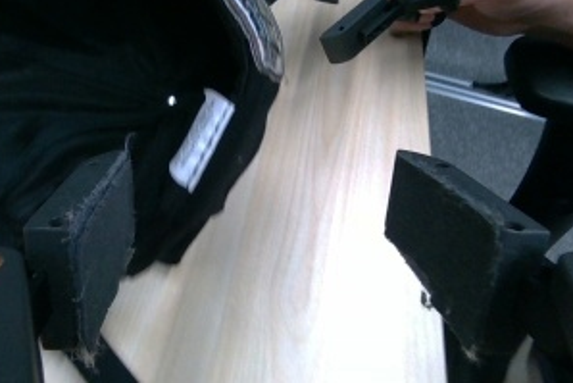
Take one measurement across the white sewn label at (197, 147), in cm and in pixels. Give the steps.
Physical span ≈ 3.1 cm
Endpoints: (179, 186), (221, 96)
Span in the image = √((221 - 179)² + (186 - 96)²) = 99 px
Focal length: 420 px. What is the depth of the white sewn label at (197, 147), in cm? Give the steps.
Distance from the camera = focal length × physical span / span in the image = 420 × 3.1 / 99 = 13.2 cm
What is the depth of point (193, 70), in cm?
25.1
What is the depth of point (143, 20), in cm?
24.3
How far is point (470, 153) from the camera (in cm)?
114.2
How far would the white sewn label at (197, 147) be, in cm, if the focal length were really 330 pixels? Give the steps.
Distance from the camera = focal length × physical span / span in the image = 330 × 3.1 / 99 = 10.3 cm
